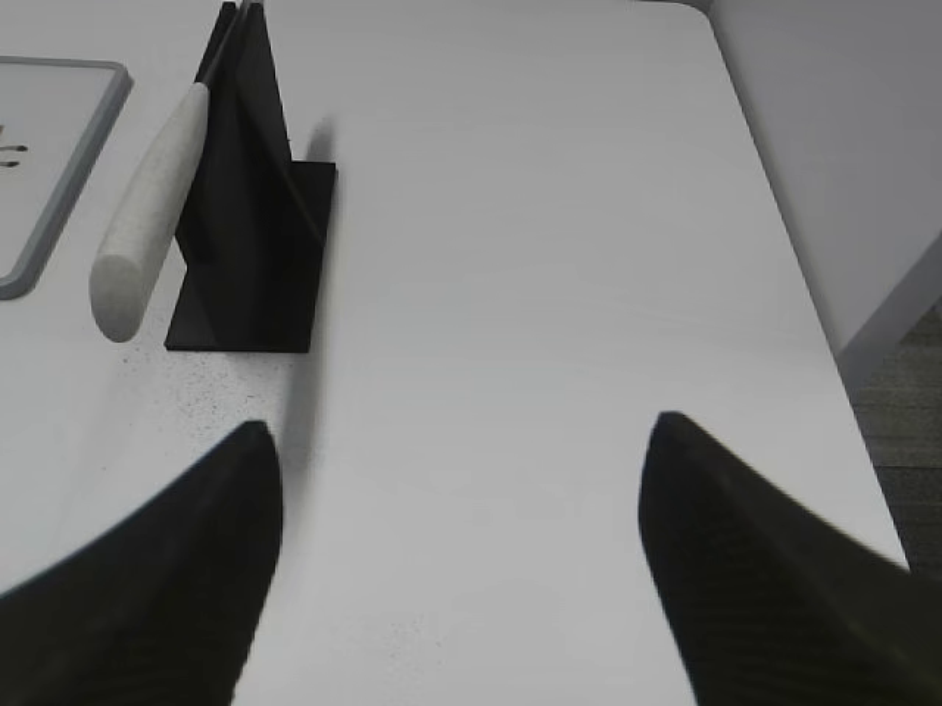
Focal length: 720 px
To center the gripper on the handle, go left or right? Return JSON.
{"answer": "left"}
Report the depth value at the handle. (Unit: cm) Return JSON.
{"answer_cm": 25.0}
